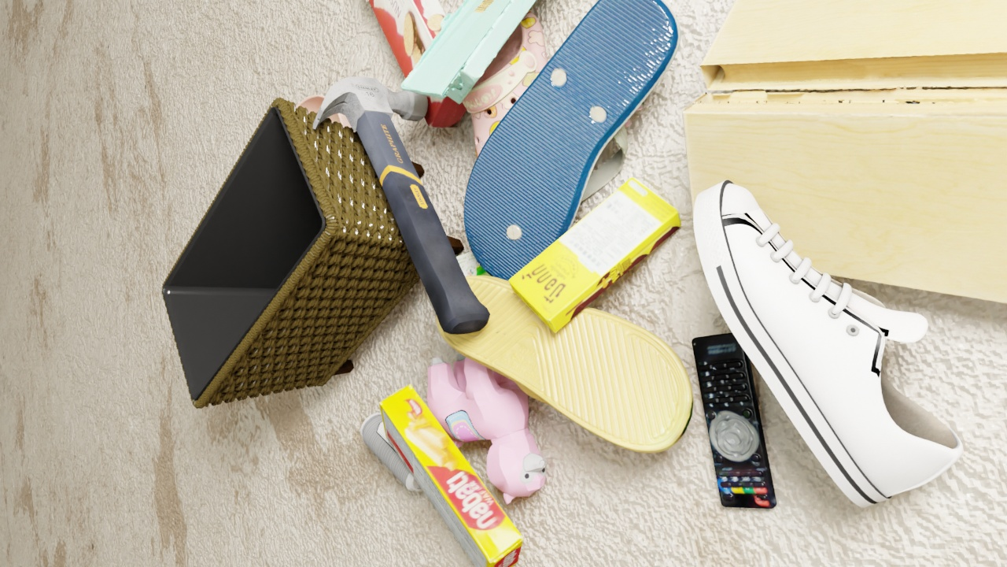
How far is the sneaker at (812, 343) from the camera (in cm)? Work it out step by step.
Edge pixels: (723, 181), (927, 484)
True span parallel to the image plane ≈ 24.5 cm
Apparent span = √((927 - 723)² + (484 - 181)²) = 365 px
Focal length ≈ 720 px
Depth = focal length × true span / apparent span = 720 × 24.5 / 365 = 48.3 cm
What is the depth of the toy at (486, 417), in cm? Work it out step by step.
Edge pixels: (434, 358), (542, 487)
True span parallel to the image plane ≈ 17.1 cm
Apparent span = √((542 - 434)² + (487 - 358)²) = 168 px
Depth = focal length × true span / apparent span = 720 × 17.1 / 168 = 73.3 cm
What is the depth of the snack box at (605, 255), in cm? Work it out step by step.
Edge pixels: (531, 310), (661, 197)
True span parallel to the image plane ≈ 15.1 cm
Apparent span = √((661 - 531)² + (310 - 197)²) = 172 px
Depth = focal length × true span / apparent span = 720 × 15.1 / 172 = 63.2 cm
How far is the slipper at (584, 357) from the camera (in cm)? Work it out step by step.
Edge pixels: (466, 279), (692, 393)
True span parallel to the image plane ≈ 23.3 cm
Apparent span = √((692 - 466)² + (393 - 279)²) = 253 px
Depth = focal length × true span / apparent span = 720 × 23.3 / 253 = 66.3 cm
